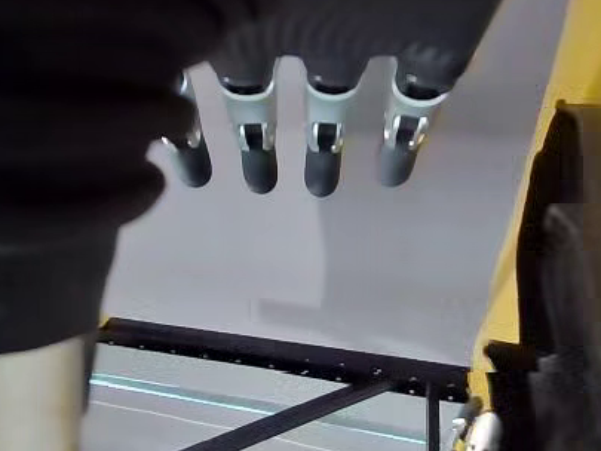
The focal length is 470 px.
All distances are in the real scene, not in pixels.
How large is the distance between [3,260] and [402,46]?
88 millimetres

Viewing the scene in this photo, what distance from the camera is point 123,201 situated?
0.065 meters

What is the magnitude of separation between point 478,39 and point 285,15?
0.161ft

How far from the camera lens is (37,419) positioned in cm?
7.8

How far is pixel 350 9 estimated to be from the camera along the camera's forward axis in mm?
99

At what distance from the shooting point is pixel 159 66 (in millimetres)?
66

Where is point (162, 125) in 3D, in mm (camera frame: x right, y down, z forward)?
(-20, -14, 68)

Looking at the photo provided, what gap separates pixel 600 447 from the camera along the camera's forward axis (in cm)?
17.2

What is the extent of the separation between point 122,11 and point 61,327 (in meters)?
0.047

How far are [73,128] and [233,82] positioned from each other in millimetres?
88

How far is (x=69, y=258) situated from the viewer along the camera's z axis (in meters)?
0.064

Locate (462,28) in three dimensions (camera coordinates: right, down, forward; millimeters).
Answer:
(33, -40, 107)

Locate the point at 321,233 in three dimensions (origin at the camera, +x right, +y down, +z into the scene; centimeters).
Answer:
(3.4, 1.5, 79.5)

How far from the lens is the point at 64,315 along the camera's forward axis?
7.2 centimetres

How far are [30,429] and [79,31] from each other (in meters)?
0.068

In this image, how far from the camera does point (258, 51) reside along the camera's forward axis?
0.365ft

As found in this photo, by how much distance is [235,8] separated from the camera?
0.251 feet
